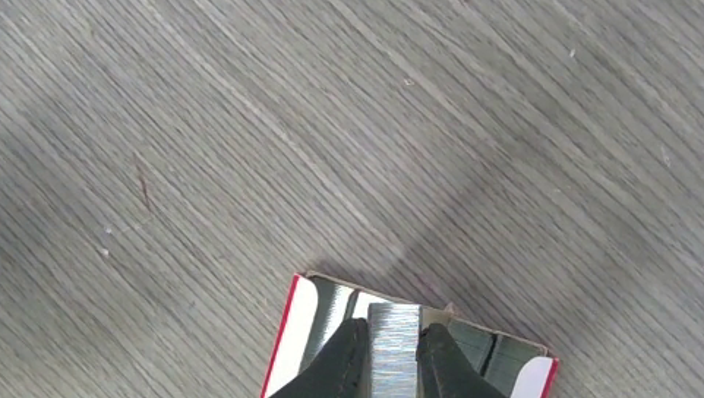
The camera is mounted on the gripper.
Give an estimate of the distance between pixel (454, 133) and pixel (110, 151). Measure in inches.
The actual distance between pixel (454, 133) and pixel (110, 151) is close to 3.9 in.
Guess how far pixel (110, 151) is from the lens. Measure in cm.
From the viewpoint of this photo, pixel (110, 151) is 19.0 cm away.
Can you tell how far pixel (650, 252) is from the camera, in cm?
The camera sees pixel (650, 252) at a depth of 15.7 cm.
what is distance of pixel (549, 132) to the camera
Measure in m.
The range from the camera to pixel (549, 132) is 0.162 m.
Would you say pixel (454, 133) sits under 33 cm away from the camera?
yes
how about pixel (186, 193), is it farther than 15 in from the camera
no
